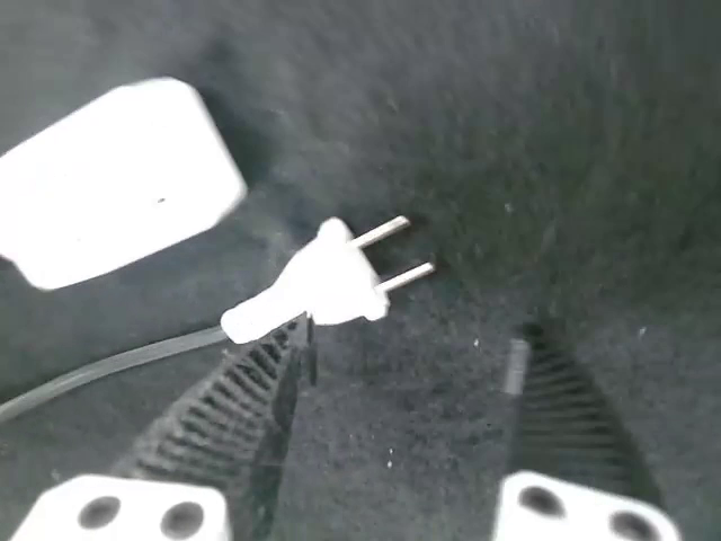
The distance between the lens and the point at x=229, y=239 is 12.6 centimeters.
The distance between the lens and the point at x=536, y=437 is 8.8 centimeters.
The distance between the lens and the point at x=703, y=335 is 11.9 centimeters.
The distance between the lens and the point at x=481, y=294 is 12.2 centimeters.
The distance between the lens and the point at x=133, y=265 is 13.2 centimeters.
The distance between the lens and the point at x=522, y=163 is 11.1 centimeters.
